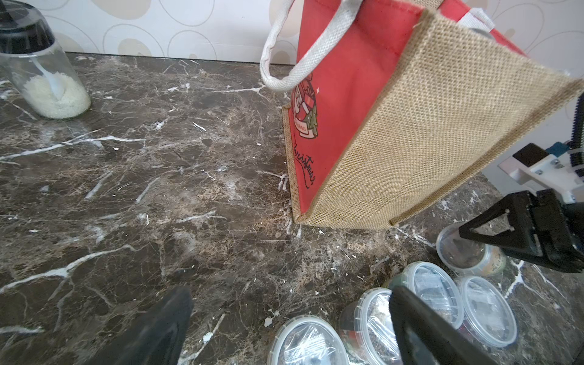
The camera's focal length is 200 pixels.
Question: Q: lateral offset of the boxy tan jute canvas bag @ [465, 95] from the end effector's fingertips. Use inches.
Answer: Right: 5.5in.

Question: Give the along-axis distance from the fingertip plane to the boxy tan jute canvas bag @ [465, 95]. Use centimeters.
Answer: 11.0cm.

